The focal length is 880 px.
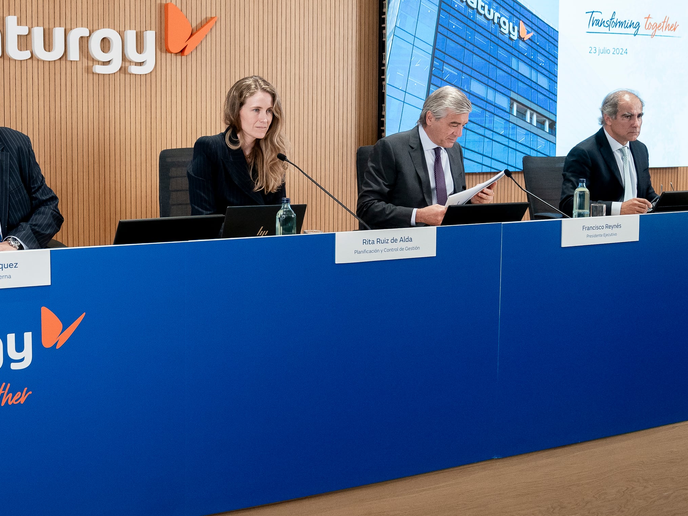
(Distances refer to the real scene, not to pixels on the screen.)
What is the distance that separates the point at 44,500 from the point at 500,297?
1420 mm

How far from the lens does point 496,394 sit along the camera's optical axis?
272 cm

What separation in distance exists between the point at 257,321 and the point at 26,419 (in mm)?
617

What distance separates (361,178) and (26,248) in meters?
1.37

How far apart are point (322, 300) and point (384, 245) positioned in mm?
245

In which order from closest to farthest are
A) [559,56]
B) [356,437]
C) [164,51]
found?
[356,437], [164,51], [559,56]

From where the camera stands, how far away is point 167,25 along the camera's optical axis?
18.2ft

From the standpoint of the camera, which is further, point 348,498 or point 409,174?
point 409,174

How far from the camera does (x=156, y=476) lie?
86.6 inches

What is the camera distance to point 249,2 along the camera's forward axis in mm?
5815

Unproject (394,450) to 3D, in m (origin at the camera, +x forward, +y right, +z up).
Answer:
(2.55, 0.14, -0.55)

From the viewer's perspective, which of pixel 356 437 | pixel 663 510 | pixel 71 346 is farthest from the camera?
pixel 663 510

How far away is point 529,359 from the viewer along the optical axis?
109 inches

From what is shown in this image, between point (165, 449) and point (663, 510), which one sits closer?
point (165, 449)

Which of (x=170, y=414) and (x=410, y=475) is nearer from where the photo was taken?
(x=170, y=414)

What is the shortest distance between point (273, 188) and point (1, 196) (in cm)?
102

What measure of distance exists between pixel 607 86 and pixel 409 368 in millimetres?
5302

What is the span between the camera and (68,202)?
5.47 meters

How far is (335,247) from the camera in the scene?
94.8 inches

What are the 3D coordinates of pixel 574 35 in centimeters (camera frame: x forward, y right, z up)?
(695, 182, 176)

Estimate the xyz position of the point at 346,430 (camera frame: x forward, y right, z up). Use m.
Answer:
(2.46, 0.01, -0.48)

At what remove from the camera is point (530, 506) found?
2851 millimetres

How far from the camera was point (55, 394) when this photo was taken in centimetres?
205
